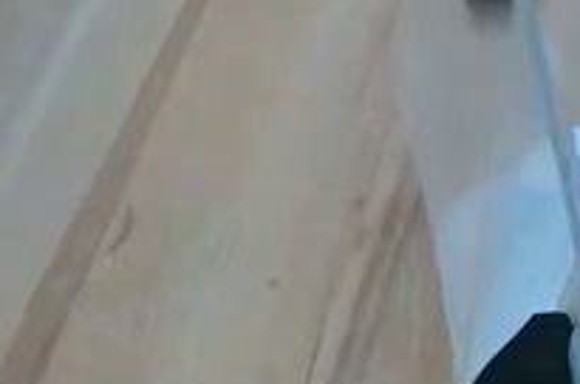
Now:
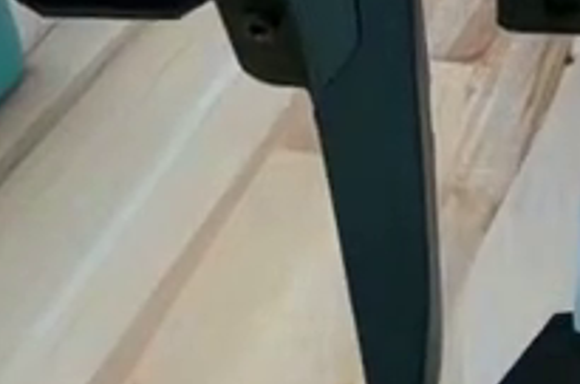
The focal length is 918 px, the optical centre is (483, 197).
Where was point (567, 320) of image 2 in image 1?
on the gripper
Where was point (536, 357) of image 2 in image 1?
on the gripper
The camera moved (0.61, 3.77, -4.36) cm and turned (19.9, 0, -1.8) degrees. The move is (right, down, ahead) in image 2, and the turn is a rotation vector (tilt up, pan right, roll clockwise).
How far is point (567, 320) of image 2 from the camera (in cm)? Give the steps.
In image 1: it moves with the camera, so can't triangulate
Estimated depth ≈ 10.0 cm
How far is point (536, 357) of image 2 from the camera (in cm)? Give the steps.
In image 1: it moves with the camera, so can't triangulate
Estimated depth ≈ 8.9 cm
